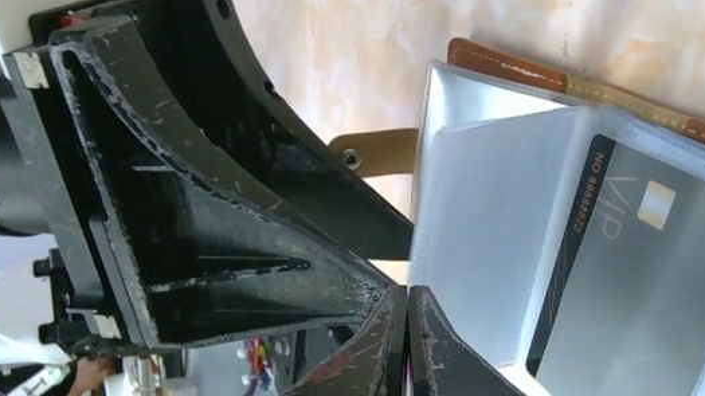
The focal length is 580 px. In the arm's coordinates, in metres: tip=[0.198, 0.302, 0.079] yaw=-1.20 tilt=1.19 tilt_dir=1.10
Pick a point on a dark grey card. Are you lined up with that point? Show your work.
Dark grey card: at (664, 236)
Going straight down, the gripper lands at: (569, 274)
Error right in the picture: about 0.032 m
Error up in the picture: about 0.016 m
Picture right, in the arm's axes = (cos(yaw), sin(yaw)) = (cos(-1.20), sin(-1.20)) = (0.362, -0.932)
Picture up, in the arm's axes = (-sin(yaw), cos(yaw)) = (0.932, 0.362)
Move = error right * picture right + error up * picture up = 0.032 * (0.362, -0.932) + 0.016 * (0.932, 0.362) = (0.026, -0.024) m
Target = tip + move = (0.198, 0.302) + (0.026, -0.024) = (0.224, 0.278) m
Length of the move = sqrt(0.026^2 + (-0.024)^2) = 0.035 m
Lined up (within 0.02 m)? 0.035 >= 0.02, so no
